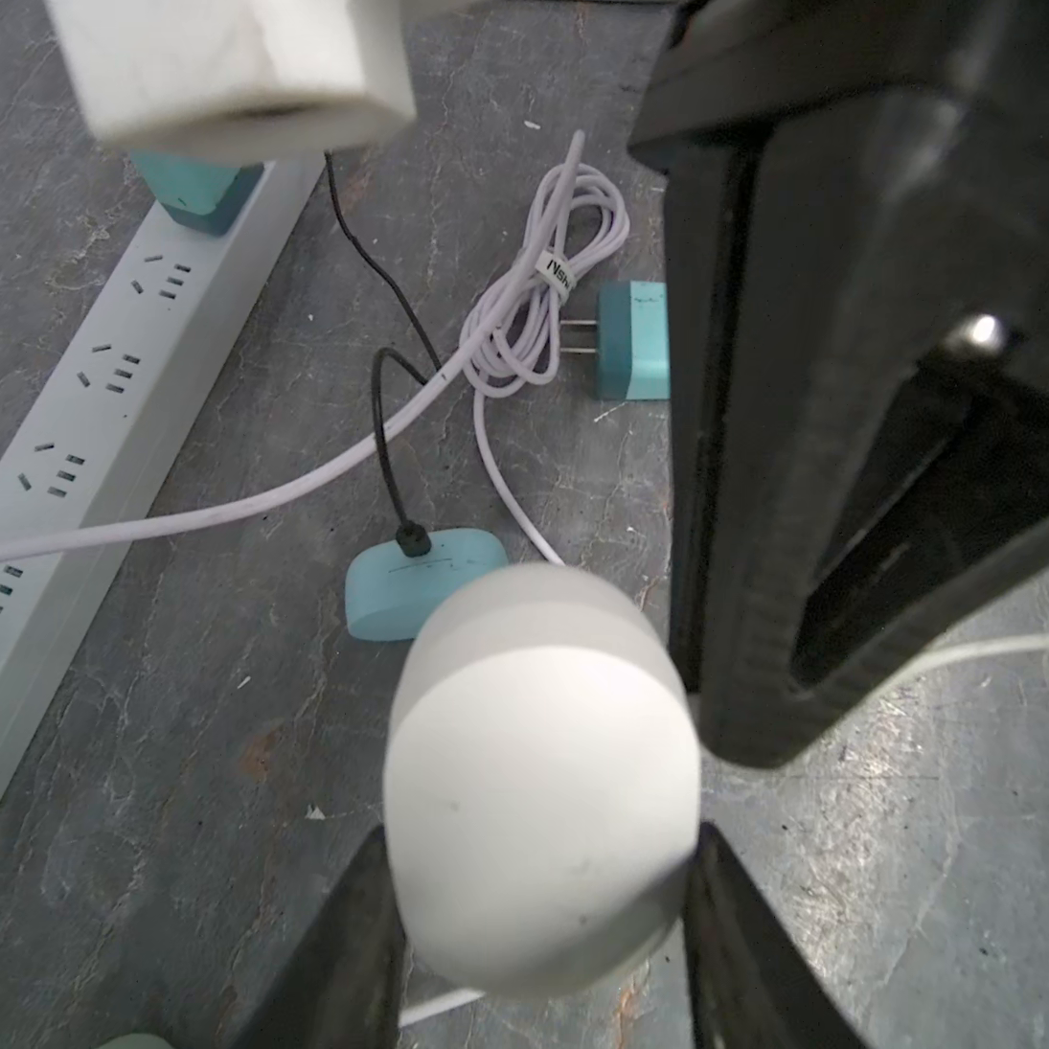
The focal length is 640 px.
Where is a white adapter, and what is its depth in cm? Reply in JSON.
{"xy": [216, 30], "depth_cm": 6.1}
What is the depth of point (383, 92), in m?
0.070
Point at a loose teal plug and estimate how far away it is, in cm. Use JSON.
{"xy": [633, 343], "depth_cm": 24.8}
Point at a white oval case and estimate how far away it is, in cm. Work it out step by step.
Position in the image: (537, 775)
Edge pixels: (382, 780), (700, 780)
Size in the image = 700 - 382 = 318 px
Actual size ≈ 3.9 cm
Depth = focal length × actual size / size in the image = 640 × 3.9 / 318 = 7.8 cm
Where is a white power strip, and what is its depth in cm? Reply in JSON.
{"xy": [106, 377], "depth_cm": 25.0}
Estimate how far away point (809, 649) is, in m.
0.099
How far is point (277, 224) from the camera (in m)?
0.293
